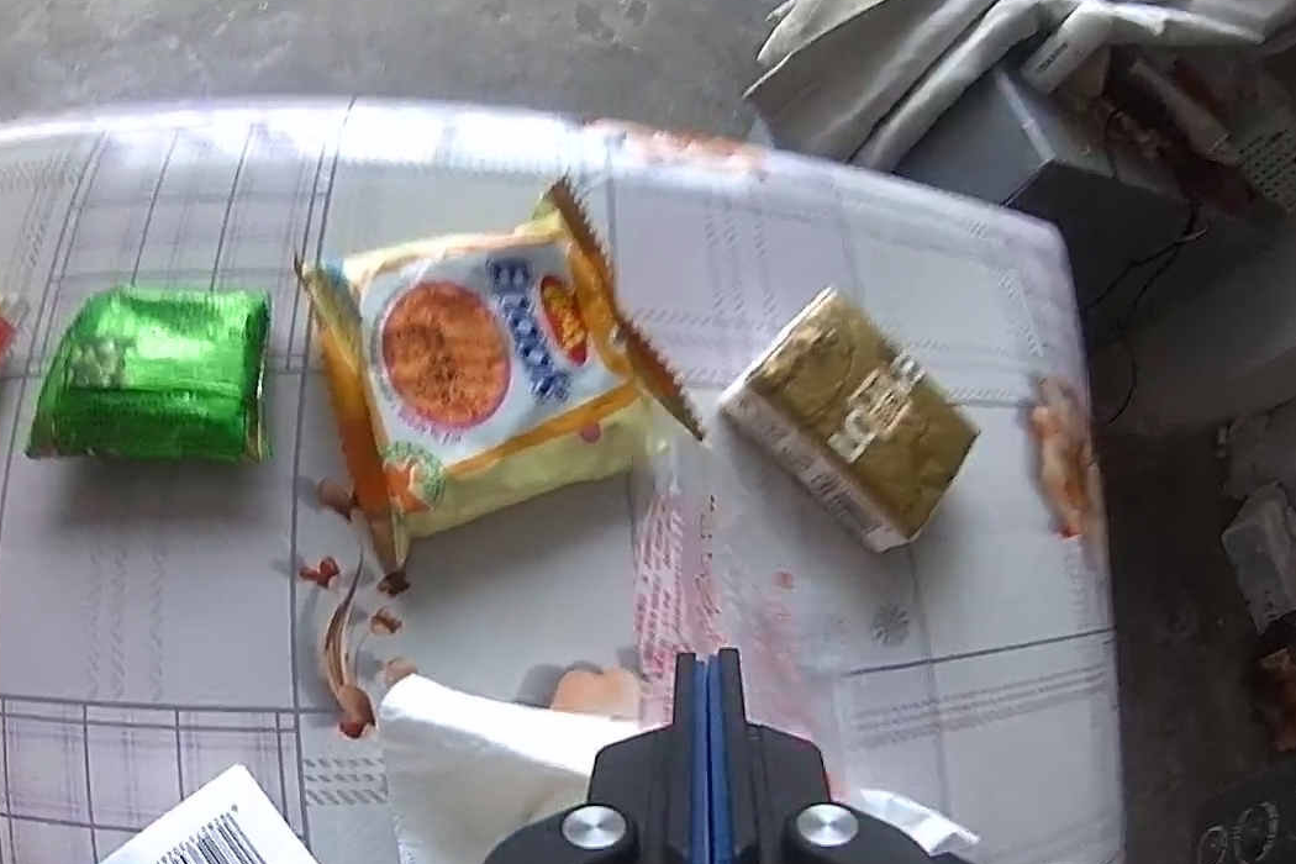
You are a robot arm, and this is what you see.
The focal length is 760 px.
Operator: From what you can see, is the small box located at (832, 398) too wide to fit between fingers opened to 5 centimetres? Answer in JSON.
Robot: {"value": true}
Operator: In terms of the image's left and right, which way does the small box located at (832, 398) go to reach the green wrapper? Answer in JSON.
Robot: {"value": "left"}
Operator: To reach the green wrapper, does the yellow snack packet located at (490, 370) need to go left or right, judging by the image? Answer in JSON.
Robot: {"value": "left"}
